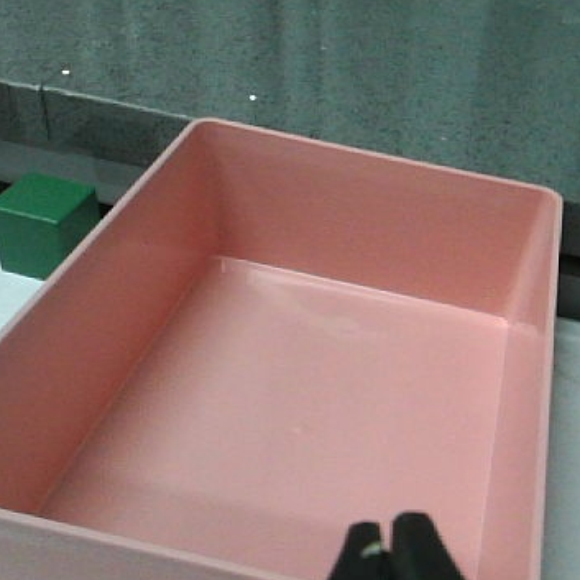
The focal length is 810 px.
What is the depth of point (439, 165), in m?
0.533
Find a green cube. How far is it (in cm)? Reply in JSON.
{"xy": [45, 214], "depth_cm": 51.0}
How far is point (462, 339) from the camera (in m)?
0.544
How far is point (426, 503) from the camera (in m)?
0.434
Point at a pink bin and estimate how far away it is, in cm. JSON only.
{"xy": [293, 345], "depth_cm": 51.4}
